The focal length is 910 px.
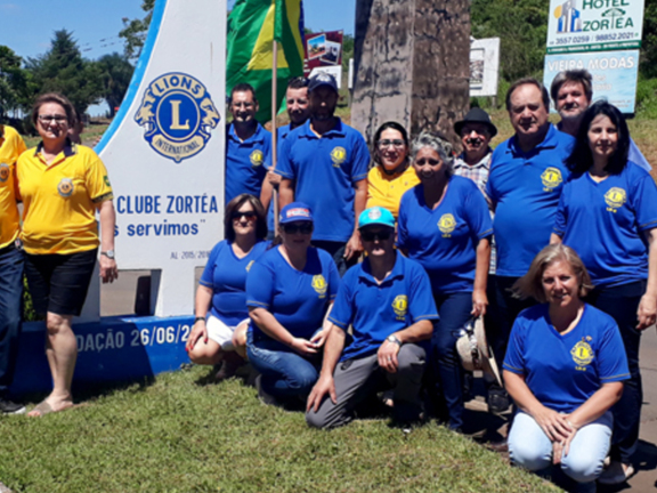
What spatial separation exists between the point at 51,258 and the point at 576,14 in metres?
23.9

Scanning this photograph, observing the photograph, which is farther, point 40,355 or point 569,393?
point 40,355

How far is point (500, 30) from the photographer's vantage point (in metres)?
45.0

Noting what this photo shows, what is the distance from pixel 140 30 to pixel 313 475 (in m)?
59.7

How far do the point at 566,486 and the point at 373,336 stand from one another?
4.03 feet

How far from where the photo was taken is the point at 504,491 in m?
4.24

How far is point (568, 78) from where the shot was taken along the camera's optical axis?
5.04 metres

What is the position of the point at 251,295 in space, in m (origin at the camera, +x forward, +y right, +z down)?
(5.41, -0.46, 0.29)

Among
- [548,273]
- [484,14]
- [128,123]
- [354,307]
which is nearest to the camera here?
[548,273]

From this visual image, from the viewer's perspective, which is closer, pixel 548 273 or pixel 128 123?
pixel 548 273

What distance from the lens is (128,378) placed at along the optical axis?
6455 millimetres

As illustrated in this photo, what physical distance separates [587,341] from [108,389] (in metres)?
3.24

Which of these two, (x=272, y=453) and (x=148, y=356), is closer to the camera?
(x=272, y=453)

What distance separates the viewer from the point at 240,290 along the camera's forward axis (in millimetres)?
5886

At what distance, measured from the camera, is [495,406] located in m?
5.88

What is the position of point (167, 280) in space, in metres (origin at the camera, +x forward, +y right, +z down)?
(6.83, -1.22, 0.26)

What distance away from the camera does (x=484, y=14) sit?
53.0 metres

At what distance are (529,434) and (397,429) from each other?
877 millimetres

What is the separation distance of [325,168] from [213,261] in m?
0.96

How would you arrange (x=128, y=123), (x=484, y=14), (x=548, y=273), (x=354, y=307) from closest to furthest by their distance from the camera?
(x=548, y=273) < (x=354, y=307) < (x=128, y=123) < (x=484, y=14)

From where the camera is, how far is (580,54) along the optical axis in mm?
26594

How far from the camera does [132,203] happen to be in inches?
261

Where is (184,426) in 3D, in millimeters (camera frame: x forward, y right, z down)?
(5163, -822, 1021)
